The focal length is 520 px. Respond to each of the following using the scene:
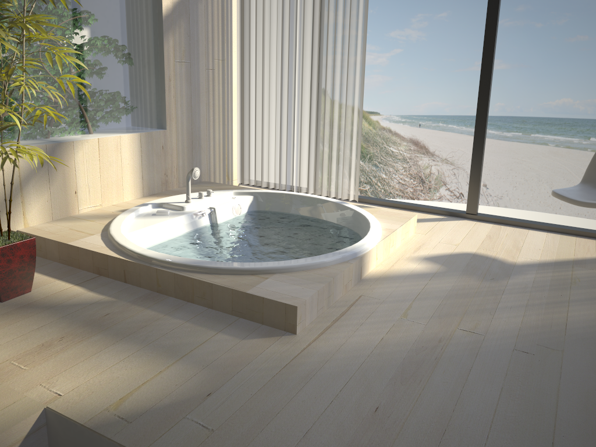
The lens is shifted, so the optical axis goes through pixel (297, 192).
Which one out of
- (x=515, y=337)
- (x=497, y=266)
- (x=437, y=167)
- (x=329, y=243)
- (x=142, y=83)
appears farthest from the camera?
(x=437, y=167)

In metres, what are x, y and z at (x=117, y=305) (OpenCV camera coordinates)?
(-0.81, 0.50, 2.31)

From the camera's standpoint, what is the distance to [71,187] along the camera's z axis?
126 inches

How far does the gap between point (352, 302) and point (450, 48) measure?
39.4 ft

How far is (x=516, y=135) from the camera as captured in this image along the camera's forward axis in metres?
13.0

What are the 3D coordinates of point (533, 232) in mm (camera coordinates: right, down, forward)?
(1617, 274, 3538)

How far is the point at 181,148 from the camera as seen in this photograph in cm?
402

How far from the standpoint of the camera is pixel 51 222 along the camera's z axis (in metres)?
3.08

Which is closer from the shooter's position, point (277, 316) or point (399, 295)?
point (277, 316)

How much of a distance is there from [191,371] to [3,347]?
0.75 metres

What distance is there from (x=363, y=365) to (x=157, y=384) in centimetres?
73

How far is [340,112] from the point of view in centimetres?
404

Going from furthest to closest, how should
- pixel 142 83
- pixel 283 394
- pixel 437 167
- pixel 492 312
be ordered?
pixel 437 167
pixel 142 83
pixel 492 312
pixel 283 394

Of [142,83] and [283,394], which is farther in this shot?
[142,83]

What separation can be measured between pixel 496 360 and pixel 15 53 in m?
2.41

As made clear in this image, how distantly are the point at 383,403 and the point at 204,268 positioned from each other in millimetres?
1049

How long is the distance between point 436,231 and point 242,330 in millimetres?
1838

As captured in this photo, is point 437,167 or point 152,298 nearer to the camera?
point 152,298

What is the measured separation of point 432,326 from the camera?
2.18 metres

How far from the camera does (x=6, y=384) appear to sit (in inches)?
67.6

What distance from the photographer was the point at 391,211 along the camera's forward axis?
350cm

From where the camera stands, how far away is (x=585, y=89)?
1216 cm

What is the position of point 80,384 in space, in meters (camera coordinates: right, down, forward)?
(-0.73, 0.64, 1.73)
